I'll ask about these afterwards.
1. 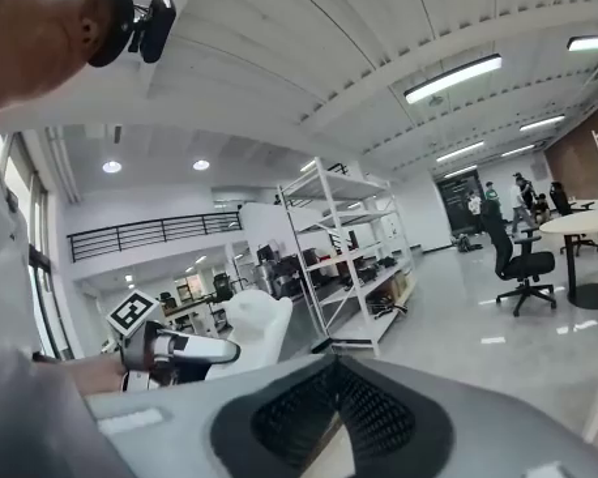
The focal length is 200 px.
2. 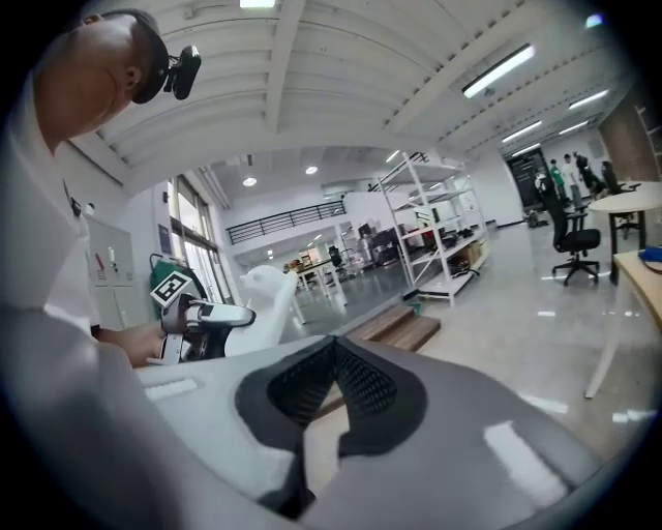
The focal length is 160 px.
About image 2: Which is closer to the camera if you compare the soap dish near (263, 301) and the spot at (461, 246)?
The soap dish near (263, 301).
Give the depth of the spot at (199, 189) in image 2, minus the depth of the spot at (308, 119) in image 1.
4.6ft.
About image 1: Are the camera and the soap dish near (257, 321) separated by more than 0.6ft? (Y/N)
Y.
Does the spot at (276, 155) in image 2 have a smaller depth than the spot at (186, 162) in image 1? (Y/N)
Y.
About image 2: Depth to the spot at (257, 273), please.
0.7ft.
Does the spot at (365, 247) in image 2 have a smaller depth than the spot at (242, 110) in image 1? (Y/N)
N.
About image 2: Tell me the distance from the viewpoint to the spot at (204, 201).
14.4ft.
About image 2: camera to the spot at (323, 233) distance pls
23.1ft.
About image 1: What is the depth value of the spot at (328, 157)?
10.0ft.
